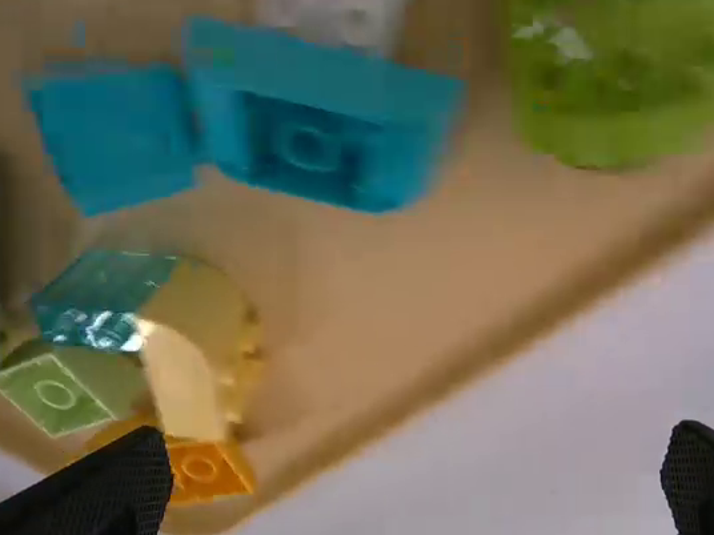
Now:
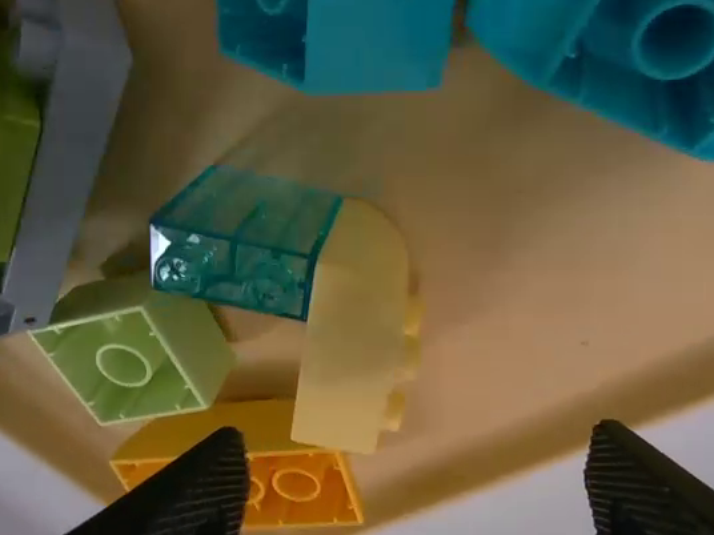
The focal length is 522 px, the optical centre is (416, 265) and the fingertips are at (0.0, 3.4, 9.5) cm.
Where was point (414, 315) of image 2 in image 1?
[245, 337]
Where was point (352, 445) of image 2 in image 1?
[208, 434]
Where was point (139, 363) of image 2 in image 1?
[65, 392]
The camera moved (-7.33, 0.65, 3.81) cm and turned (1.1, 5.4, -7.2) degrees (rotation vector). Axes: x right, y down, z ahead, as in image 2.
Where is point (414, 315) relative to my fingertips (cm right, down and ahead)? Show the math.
Match in image 1: (245, 337)
Lens distortion: small
Without the rotation = (245, 337) rotated by (-1.1, -5.4, 7.2) degrees = (179, 324)
Shift in x = 179 - 414 = -235 px
Pixels from centre = 179 - 416 = -237 px
Depth = (focal length · move right - pixels from centre · move ahead) / shift = (522 · (-7.33) - (-237) · 3.81) / (-235) = (-3826.26 - (-902.97)) / (-235) = -2923.29 / (-235) = 12.4 cm
Right of the camera = (x - centre x) · depth / focal length = (414 - 416) · 12.4 / 522 = 0.0 cm
Down from the camera = (y - centre y) · depth / focal length = (315 - 265) · 12.4 / 522 = 1.2 cm
From the fingertips = (right, down, depth) - fingertips = (0.0, 1.2, 12.4) - (0.0, 3.4, 9.5) = (0.0, -2.2, 2.9) cm
Is that point where the fingertips would close? no
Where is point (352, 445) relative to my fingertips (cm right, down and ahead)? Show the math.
Match in image 1: (208, 434)
Lens distortion: small
Without the rotation = (208, 434) rotated by (-1.1, -5.4, 7.2) degrees = (126, 421)
Shift in x = 126 - 352 = -226 px
Pixels from centre = 126 - 416 = -290 px
Depth = (focal length · move right - pixels from centre · move ahead) / shift = (522 · (-7.33) - (-290) · 3.81) / (-226) = (-3826.26 - (-1104.9)) / (-226) = -2721.36 / (-226) = 12.0 cm
Right of the camera = (x - centre x) · depth / focal length = (352 - 416) · 12.0 / 522 = -1.5 cm
Down from the camera = (y - centre y) · depth / focal length = (445 - 265) · 12.0 / 522 = 4.1 cm
From the fingertips = (right, down, depth) - fingertips = (-1.5, 4.1, 12.0) - (0.0, 3.4, 9.5) = (-1.5, 0.7, 2.5) cm
Is that point where the fingertips would close? no
